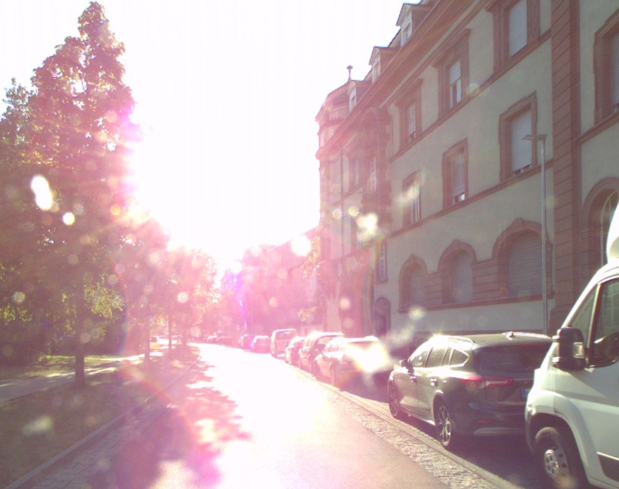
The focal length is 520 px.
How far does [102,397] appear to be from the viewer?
10.5 meters

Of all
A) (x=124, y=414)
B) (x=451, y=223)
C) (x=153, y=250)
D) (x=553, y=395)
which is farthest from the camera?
(x=451, y=223)

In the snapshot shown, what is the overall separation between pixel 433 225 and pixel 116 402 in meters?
18.2

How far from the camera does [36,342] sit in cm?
2013

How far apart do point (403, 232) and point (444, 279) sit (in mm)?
4692

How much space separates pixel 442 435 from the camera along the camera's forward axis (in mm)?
6920

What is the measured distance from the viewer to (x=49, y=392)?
1067 centimetres

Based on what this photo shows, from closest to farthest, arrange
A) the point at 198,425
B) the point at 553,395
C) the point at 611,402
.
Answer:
the point at 611,402
the point at 553,395
the point at 198,425

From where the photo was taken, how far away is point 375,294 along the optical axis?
1231 inches

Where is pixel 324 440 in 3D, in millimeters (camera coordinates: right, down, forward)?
(197, 2737, 7045)

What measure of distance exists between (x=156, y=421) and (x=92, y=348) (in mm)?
27486

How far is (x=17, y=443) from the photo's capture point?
20.2 feet

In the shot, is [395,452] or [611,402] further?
[395,452]

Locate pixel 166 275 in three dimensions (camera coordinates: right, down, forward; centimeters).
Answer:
(-543, 112, 1889)

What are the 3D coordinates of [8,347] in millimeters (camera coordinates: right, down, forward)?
(-11718, 3862, 18326)

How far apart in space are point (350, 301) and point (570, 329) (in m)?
30.4

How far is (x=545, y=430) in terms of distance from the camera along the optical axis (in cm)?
498

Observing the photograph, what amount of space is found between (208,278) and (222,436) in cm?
2110

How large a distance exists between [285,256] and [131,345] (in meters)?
37.6

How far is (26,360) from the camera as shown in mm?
20422

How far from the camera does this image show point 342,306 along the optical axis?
34681 mm

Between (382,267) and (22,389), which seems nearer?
(22,389)

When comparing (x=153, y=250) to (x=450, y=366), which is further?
(x=153, y=250)
